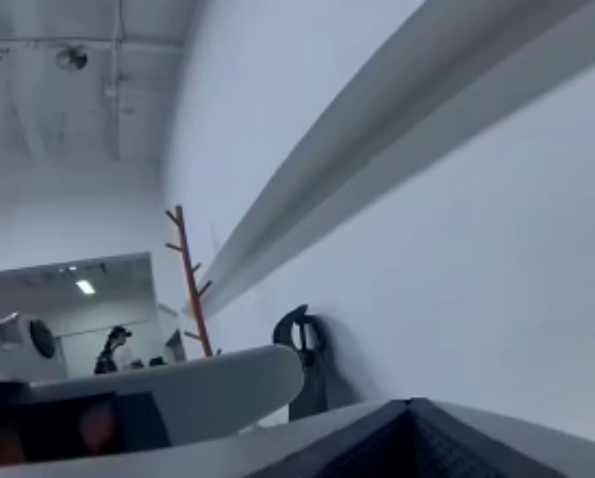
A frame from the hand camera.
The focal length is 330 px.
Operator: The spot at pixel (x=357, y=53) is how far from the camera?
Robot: 55.9 centimetres
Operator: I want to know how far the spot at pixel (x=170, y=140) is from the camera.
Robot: 273.1 centimetres
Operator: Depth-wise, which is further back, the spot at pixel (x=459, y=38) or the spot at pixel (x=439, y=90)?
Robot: the spot at pixel (x=439, y=90)
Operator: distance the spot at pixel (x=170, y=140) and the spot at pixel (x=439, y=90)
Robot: 256.3 centimetres
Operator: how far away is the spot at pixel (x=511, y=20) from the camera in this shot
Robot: 43.3 centimetres
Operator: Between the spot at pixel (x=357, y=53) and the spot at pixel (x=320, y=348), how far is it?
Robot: 92.4 centimetres
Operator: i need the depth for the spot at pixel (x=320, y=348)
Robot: 112.9 centimetres
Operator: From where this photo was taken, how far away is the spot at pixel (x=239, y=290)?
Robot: 196.6 centimetres
